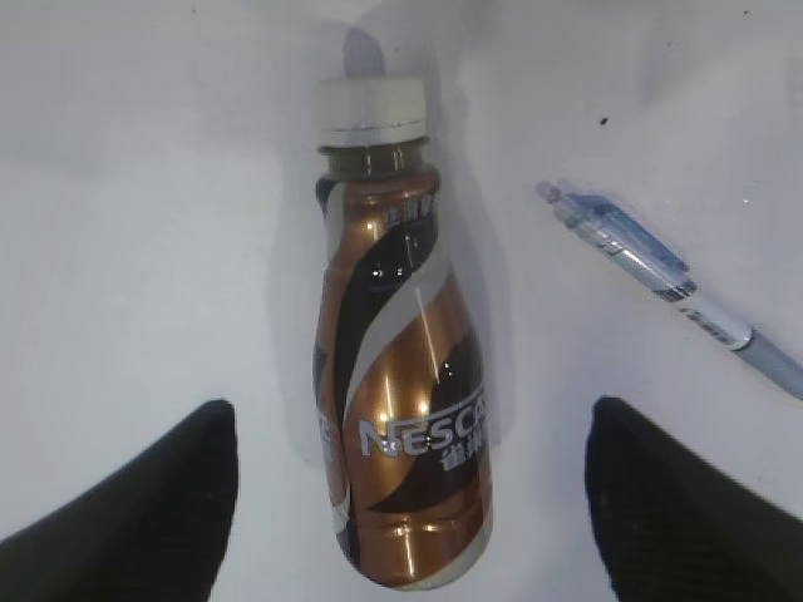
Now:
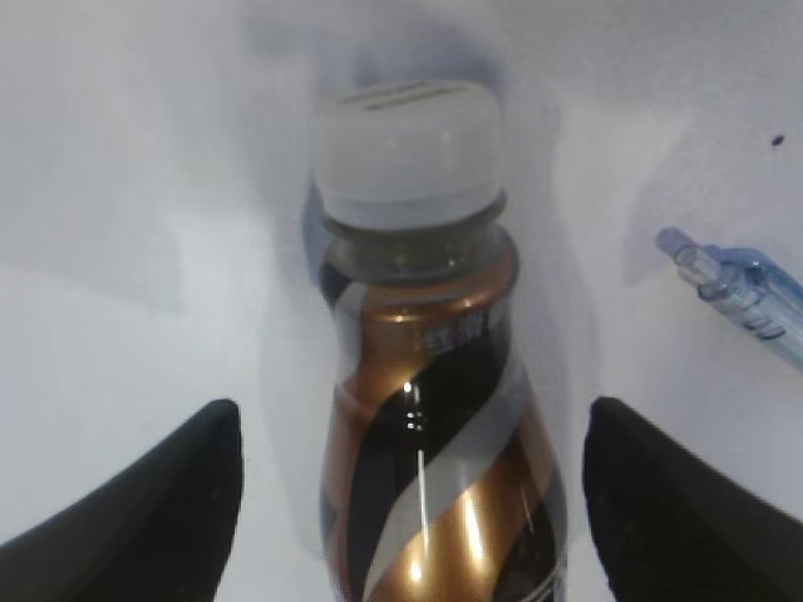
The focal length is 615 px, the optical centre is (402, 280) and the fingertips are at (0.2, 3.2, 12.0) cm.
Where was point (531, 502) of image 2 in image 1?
[452, 339]
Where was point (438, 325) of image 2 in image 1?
[390, 206]
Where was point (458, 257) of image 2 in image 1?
[401, 165]
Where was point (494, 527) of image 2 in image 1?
[431, 347]
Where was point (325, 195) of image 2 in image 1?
[318, 135]
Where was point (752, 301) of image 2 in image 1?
[598, 226]
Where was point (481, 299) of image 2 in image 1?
[415, 193]
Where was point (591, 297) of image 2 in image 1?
[497, 232]
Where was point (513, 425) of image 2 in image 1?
[440, 285]
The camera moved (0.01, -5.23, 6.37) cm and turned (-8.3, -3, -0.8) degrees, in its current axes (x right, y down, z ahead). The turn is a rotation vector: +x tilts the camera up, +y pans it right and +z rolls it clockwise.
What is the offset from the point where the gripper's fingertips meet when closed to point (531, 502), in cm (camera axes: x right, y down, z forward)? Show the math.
Match in image 1: (452, 339)
Lens distortion: small
With the camera's turn undone = (452, 339) rotated by (8.3, 3, 0.8) degrees = (484, 251)
Disparity in y = 251 − 502 = -251 px
Pixels from centre = 251 − 280 = -29 px
Depth = (focal length × move down − pixels from centre × move ahead) / disparity = (615 × (-5.23) − (-29) × 6.37) / (-251) = (-3216.45 − (-184.73)) / (-251) = -3031.72 / (-251) = 12.1 cm
Right of the camera = (x − centre x) × depth / focal length = (531 − 402) × 12.1 / 615 = 2.5 cm
Down from the camera = (y − centre y) × depth / focal length = (502 − 280) × 12.1 / 615 = 4.4 cm
From the fingertips = (right, down, depth) − fingertips = (2.5, 4.4, 12.1) − (0.2, 3.2, 12.0) = (2.3, 1.2, 0.1) cm
Would the fingertips close on that exact spot? maybe
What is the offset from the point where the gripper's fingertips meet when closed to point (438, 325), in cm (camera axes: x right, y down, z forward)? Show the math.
Match in image 1: (390, 206)
Lens distortion: small
With the camera's turn undone = (390, 206) rotated by (8.3, 3, 0.8) degrees = (424, 113)
Disparity in y = 113 − 325 = -212 px
Pixels from centre = 113 − 280 = -167 px
Depth = (focal length × move down − pixels from centre × move ahead) / disparity = (615 × (-5.23) − (-167) × 6.37) / (-212) = (-3216.45 − (-1063.79)) / (-212) = -2152.66 / (-212) = 10.2 cm
Right of the camera = (x − centre x) × depth / focal length = (438 − 402) × 10.2 / 615 = 0.6 cm
Down from the camera = (y − centre y) × depth / focal length = (325 − 280) × 10.2 / 615 = 0.7 cm
From the fingertips = (right, down, depth) − fingertips = (0.6, 0.7, 10.2) − (0.2, 3.2, 12.0) = (0.4, -2.5, -1.8) cm
Would the fingertips close on that exact spot? no
